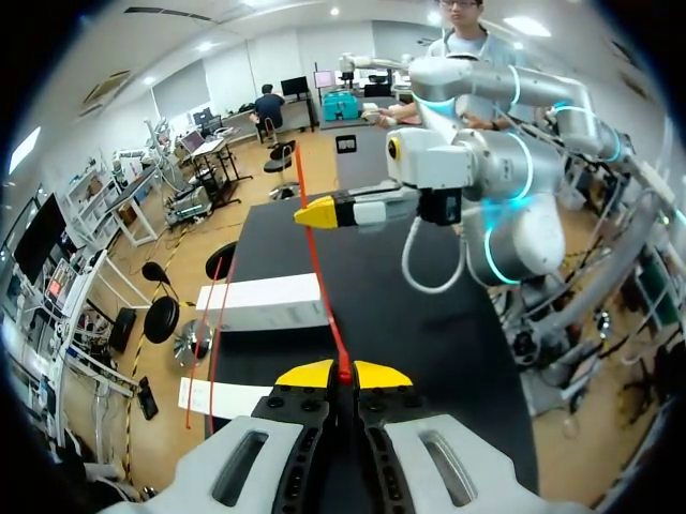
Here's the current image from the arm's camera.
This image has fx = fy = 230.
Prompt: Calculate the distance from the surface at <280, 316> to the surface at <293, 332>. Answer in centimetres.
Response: 6 centimetres

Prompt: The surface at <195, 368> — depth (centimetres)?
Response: 116 centimetres

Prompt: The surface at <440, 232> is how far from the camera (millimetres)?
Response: 639 millimetres

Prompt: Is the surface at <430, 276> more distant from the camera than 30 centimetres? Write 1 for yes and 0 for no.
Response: 1

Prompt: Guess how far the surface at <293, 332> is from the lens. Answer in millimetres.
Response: 475 millimetres

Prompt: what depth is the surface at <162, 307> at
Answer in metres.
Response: 1.04 metres

